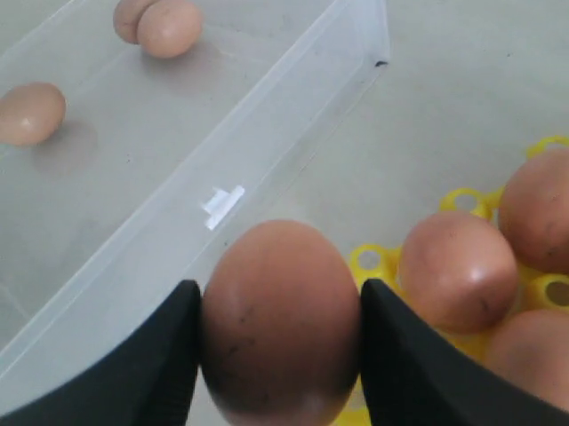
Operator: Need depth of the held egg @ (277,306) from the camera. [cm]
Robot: Around 9.5cm
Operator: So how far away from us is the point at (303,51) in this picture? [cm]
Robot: Around 25.7cm
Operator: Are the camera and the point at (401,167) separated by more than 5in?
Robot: Yes
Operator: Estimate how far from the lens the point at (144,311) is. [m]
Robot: Around 0.240m
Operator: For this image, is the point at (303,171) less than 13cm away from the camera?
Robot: No
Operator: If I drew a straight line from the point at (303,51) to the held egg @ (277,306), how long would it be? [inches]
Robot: Around 7.7in
